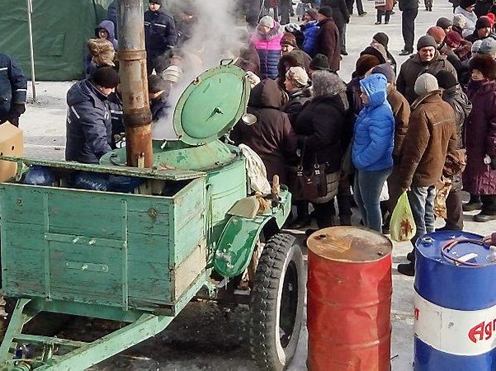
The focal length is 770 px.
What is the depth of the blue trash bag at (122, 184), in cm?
429.7
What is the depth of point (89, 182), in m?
4.293
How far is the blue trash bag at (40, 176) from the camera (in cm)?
423.0
